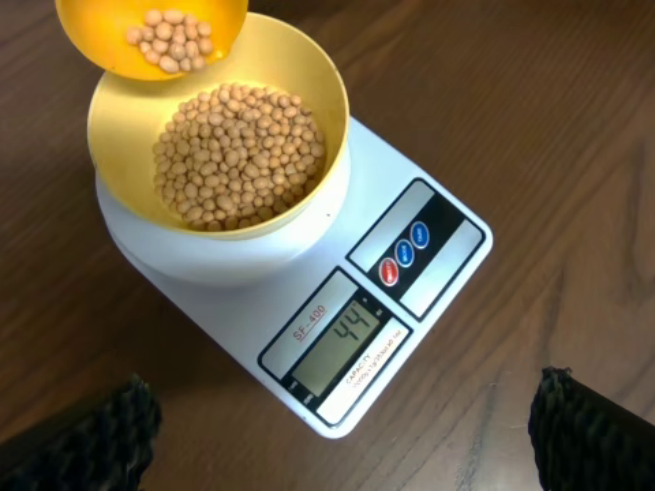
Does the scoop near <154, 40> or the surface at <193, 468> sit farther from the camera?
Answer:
surface at <193, 468>
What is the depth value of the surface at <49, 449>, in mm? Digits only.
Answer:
73
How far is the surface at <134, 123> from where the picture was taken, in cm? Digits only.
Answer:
23.0
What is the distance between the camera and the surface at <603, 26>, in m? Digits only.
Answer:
0.327
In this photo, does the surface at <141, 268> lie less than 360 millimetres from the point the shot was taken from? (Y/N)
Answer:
Y
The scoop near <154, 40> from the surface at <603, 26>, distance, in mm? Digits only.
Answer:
326
